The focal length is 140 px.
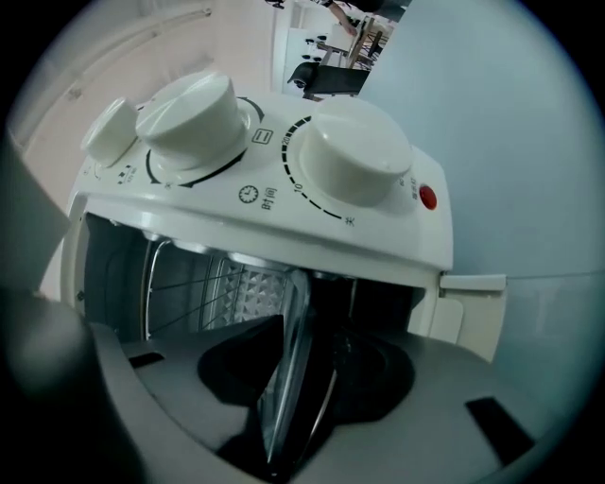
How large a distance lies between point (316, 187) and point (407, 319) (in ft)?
0.29

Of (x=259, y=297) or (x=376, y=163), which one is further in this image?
(x=259, y=297)

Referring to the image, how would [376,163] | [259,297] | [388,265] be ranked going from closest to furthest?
[376,163], [388,265], [259,297]

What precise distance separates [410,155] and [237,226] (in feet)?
0.21

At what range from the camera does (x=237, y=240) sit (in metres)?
0.05

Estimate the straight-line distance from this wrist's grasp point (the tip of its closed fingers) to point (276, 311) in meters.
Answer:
0.20

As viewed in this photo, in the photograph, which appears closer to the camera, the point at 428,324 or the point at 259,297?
the point at 428,324

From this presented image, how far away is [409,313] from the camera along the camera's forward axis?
0.224 feet

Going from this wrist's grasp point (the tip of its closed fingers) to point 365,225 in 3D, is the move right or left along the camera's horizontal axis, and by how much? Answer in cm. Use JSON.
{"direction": "right", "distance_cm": 2.9}

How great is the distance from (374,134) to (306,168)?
0.084 ft

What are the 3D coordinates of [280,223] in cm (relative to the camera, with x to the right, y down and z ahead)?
(-0.8, -0.7, 4.4)

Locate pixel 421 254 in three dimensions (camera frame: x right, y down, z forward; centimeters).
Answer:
(5.1, 0.4, 5.3)

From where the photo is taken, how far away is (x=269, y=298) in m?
0.28

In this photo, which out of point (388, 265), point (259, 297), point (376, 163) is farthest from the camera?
point (259, 297)

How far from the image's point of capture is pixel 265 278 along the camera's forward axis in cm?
28.1

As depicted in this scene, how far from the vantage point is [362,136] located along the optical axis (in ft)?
0.12

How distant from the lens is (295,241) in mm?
49

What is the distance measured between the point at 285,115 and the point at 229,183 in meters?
0.04

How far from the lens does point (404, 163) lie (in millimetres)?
36

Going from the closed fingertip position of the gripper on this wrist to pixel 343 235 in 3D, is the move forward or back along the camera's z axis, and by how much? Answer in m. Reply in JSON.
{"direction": "back", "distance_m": 0.059}

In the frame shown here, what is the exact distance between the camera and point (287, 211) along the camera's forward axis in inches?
1.75

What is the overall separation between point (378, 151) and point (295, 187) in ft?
0.09

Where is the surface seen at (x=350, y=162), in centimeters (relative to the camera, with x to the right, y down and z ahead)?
(1.2, -2.3, 3.4)

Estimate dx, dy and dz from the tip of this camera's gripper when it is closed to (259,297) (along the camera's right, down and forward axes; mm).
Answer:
(-87, 50, 169)

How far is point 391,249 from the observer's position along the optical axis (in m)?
0.05
